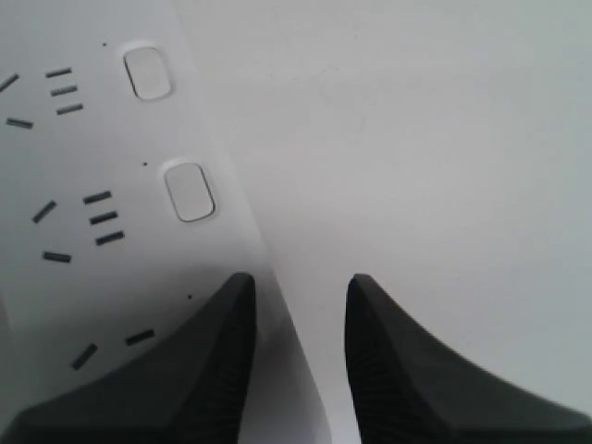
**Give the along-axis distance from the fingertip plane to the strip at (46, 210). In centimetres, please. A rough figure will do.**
2 cm

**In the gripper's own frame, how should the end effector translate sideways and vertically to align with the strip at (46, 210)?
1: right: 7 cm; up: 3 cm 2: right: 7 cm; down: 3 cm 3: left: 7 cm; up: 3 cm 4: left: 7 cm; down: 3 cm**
3

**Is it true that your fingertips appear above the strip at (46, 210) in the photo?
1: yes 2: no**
2

